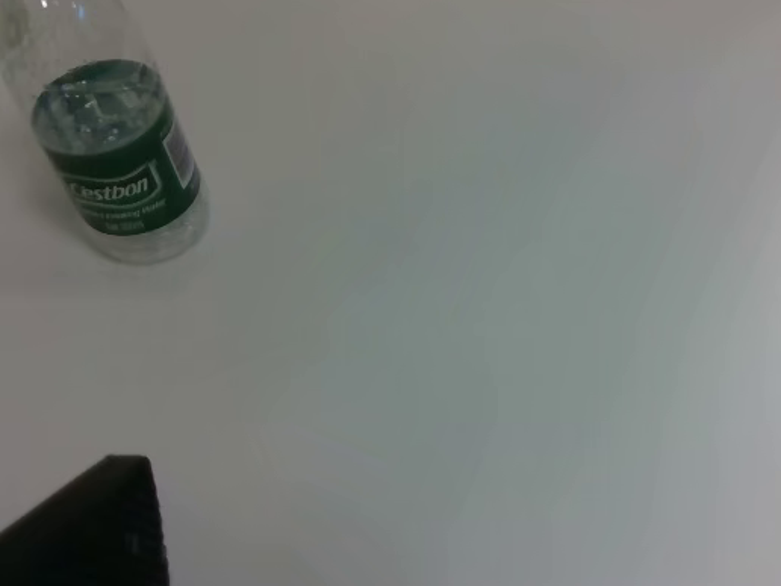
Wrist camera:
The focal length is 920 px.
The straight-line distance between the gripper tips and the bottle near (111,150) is 11.6 inches.
